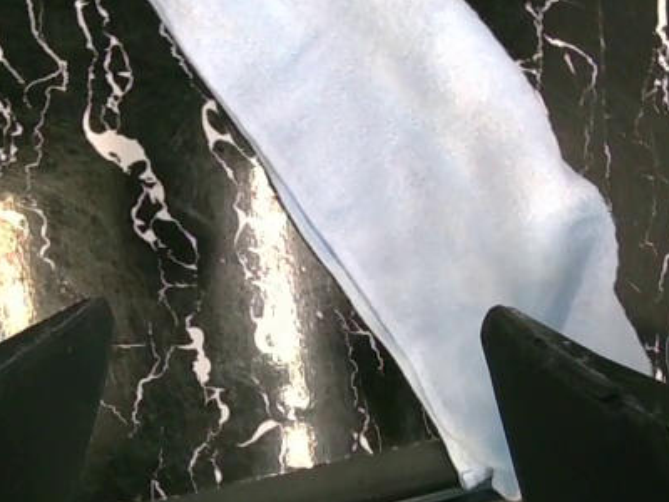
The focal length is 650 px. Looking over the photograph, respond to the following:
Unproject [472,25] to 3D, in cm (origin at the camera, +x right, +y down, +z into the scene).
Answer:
(6.8, -11.1, 32.1)

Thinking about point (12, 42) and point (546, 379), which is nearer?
point (546, 379)

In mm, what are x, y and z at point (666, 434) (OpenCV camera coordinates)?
(39, 22, 79)

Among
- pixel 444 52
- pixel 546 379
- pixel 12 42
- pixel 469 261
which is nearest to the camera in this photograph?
pixel 546 379

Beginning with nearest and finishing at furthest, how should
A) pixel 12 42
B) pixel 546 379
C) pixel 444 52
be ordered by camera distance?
pixel 546 379
pixel 12 42
pixel 444 52

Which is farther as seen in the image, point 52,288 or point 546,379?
point 52,288

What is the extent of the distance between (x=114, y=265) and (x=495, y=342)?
214 mm

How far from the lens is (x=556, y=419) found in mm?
111

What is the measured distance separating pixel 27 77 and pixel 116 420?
0.17 meters

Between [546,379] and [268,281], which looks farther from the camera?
[268,281]

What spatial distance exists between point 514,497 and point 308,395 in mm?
142

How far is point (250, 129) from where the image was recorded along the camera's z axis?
314 mm

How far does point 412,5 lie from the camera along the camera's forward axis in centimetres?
31.7

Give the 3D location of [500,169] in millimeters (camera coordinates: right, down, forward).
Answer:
(85, -42, 338)

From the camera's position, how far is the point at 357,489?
0.36 metres

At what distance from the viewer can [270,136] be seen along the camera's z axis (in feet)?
1.03

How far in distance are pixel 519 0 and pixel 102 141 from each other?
0.759ft

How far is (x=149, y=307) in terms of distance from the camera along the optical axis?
12.32 inches

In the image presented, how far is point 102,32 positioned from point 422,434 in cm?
26.5

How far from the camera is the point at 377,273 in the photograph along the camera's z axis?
340 millimetres

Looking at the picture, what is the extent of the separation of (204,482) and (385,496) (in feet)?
0.33

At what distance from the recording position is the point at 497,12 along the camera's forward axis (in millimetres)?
350

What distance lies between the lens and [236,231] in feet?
1.05
